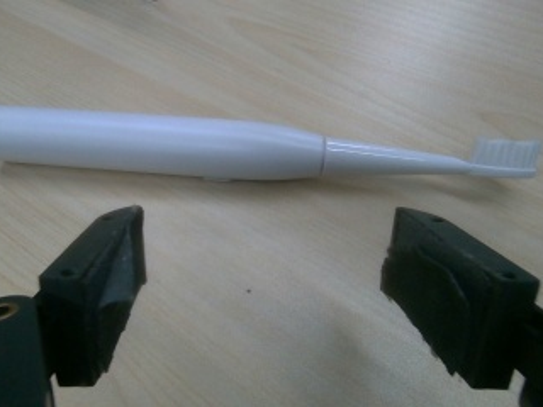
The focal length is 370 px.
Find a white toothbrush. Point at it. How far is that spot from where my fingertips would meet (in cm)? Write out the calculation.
Where the fingertips would meet: pixel (261, 224), depth ≈ 11.2 cm
White toothbrush: pixel (212, 148), depth ≈ 14.9 cm
Ahead = object depth − fingertip depth = 14.9 − 11.2 = 3.7 cm
Right of the fingertips ≈ -1.6 cm
Down from the fingertips ≈ -2.9 cm
Straight-line distance = √(ahead² + right² + down²) = √(3.7² + (-1.6)² + (-2.9)²) = 5.0 cm
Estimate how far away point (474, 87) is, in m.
0.178
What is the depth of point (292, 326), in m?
0.129
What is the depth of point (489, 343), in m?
0.066
